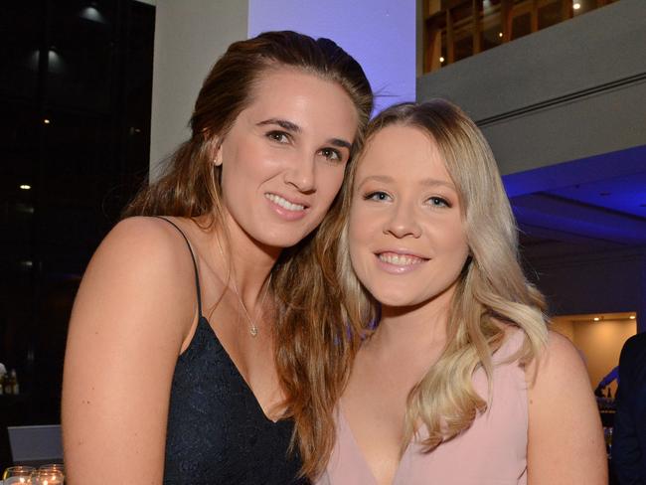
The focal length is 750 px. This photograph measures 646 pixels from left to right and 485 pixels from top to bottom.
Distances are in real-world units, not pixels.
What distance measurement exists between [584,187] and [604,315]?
17.3 feet

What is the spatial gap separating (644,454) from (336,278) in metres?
2.21

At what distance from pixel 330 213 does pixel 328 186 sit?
238 millimetres

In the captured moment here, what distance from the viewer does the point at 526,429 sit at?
65.4 inches

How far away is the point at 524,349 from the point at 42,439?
269 centimetres

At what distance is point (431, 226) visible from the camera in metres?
1.80

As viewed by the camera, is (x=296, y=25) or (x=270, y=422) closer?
(x=270, y=422)

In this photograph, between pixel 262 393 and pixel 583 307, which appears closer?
pixel 262 393

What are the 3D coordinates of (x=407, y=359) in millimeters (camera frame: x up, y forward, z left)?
(-299, 1928, -218)

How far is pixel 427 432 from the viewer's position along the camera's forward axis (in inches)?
68.4

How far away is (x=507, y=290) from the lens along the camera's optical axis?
187 cm

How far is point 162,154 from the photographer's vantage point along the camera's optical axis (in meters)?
3.05

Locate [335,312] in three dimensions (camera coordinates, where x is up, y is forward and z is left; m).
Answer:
(-0.20, 2.18, -0.04)

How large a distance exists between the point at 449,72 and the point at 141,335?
275 inches

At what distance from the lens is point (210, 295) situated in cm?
175

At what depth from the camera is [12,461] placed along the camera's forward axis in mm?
3775

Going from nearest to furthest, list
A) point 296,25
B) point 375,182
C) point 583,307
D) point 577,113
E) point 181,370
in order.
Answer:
1. point 181,370
2. point 375,182
3. point 296,25
4. point 577,113
5. point 583,307

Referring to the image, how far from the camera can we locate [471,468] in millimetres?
1688

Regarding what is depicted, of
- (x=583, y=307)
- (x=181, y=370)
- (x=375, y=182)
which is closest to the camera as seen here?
(x=181, y=370)

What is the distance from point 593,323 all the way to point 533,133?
820cm

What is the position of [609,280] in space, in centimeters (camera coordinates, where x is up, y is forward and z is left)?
(-65, 1280, -488)

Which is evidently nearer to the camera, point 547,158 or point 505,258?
point 505,258

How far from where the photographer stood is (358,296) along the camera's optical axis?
216cm
